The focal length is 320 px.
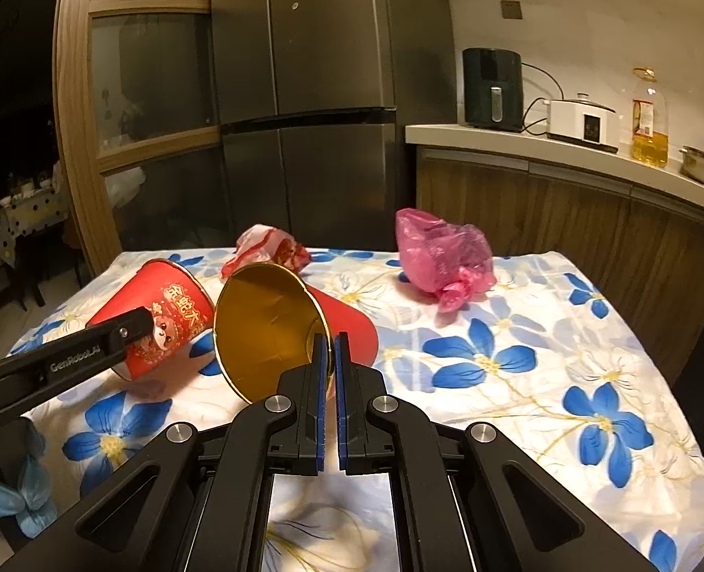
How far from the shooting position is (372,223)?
848 millimetres

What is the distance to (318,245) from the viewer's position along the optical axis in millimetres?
996

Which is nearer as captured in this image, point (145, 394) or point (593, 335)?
point (145, 394)

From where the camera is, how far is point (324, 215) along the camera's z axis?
3.036ft

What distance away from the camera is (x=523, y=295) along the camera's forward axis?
349 mm

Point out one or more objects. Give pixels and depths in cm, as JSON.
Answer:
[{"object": "steel fridge", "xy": [303, 91], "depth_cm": 75.9}, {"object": "pink plastic bag", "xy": [443, 257], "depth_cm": 29.3}, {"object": "wooden counter", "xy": [567, 163], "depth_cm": 59.5}]

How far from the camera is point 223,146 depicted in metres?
1.06

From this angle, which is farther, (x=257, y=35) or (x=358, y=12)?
(x=257, y=35)

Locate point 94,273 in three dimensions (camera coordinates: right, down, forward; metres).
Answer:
(-0.880, -0.027, 0.817)

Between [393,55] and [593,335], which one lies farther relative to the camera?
[393,55]

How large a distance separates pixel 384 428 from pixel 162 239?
1281 millimetres

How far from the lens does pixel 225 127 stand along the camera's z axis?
3.348 feet

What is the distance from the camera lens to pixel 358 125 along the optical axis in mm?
730

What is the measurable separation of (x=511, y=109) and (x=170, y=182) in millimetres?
1282

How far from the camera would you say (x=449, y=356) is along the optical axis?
0.805 feet

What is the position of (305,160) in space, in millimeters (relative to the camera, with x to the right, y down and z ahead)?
(-134, -369, 870)

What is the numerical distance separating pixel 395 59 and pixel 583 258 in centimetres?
71.6

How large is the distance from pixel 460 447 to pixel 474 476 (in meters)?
0.01
